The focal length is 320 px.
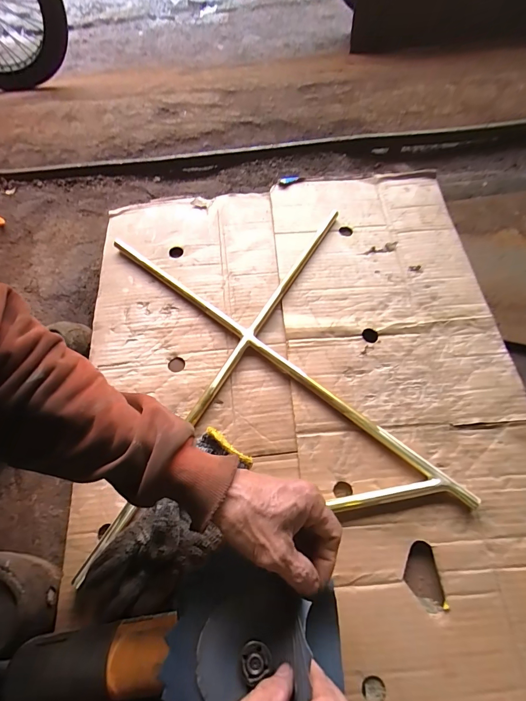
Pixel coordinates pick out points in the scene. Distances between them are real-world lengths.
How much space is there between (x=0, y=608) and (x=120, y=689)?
17.4cm

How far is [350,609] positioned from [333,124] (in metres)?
0.966

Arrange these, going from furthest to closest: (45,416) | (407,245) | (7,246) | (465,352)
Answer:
(7,246), (407,245), (465,352), (45,416)

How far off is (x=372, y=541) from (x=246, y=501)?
0.222 m

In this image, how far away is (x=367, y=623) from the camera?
1.173 feet

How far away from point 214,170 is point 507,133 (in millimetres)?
653

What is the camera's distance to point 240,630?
0.941ft

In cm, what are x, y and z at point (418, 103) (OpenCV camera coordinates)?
(38.6, -61.2, 79.8)

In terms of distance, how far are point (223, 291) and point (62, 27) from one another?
0.892 m

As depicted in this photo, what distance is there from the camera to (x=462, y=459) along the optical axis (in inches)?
16.77

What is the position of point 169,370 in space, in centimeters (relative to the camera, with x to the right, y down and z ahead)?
(-14.1, 3.0, 48.7)

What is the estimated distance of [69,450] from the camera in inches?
10.21

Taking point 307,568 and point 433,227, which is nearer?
point 307,568

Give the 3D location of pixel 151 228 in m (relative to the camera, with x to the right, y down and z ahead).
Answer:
(-0.208, -0.229, 0.602)

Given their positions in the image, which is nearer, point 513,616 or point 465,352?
point 513,616

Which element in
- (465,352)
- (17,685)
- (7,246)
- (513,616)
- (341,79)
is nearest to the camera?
(17,685)

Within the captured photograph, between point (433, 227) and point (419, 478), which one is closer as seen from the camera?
point (419, 478)

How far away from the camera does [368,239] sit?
1.914 feet

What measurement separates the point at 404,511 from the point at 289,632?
0.200 m

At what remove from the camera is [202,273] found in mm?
562

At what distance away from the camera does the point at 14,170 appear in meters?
0.702

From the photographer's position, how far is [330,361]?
491 mm

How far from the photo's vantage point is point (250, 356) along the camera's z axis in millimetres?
494
